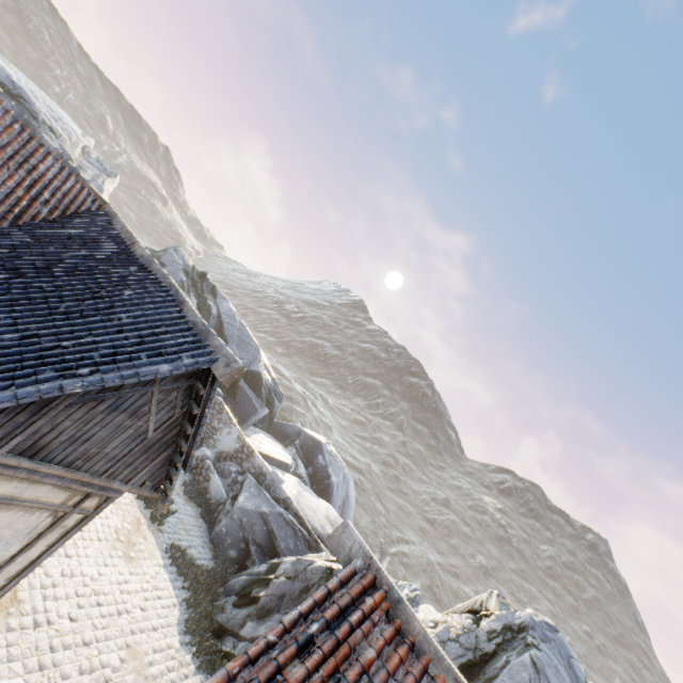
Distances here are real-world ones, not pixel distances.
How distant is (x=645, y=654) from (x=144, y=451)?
113349 millimetres

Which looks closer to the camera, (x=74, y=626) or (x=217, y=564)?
(x=74, y=626)

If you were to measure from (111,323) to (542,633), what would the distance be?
1284 cm

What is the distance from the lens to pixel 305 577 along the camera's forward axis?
1098 centimetres

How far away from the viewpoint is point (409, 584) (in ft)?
38.2

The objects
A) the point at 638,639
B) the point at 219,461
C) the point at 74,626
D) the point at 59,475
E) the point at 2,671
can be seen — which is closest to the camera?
the point at 59,475

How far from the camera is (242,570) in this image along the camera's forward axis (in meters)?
13.6

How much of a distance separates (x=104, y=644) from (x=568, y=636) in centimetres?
7469

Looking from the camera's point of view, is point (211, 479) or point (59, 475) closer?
point (59, 475)

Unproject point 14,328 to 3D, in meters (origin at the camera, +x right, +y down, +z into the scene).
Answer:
(-4.53, -0.18, 4.73)

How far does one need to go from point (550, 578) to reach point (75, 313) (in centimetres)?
9386

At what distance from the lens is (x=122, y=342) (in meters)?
5.14

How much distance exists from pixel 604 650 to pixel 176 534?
86.0 m

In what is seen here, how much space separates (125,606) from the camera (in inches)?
329

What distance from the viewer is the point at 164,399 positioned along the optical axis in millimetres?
5723

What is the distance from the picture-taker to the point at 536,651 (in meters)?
8.51

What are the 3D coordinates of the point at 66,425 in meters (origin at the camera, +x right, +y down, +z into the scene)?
(-3.91, 1.19, 4.86)

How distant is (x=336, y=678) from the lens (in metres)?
3.19

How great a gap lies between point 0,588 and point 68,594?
7.29 feet

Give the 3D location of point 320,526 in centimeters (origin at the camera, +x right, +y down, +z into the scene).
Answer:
(-118, 1053, 1942)

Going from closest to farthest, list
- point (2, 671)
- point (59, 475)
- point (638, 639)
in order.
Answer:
point (59, 475)
point (2, 671)
point (638, 639)

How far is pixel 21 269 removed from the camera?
19.7 feet

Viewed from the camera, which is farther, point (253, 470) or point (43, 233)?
point (253, 470)
